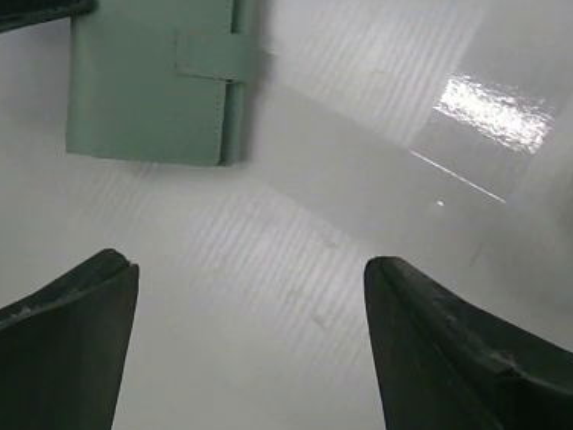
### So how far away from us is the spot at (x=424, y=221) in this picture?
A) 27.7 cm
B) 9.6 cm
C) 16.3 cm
A) 27.7 cm

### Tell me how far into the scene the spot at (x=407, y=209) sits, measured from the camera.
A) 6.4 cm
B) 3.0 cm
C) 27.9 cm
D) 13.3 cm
C) 27.9 cm

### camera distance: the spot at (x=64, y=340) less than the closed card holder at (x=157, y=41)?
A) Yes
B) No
A) Yes

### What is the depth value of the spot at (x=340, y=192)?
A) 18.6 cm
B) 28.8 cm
B) 28.8 cm

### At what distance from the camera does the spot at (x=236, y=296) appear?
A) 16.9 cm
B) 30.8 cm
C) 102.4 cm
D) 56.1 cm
B) 30.8 cm

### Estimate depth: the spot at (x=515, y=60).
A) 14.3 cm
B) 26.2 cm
B) 26.2 cm

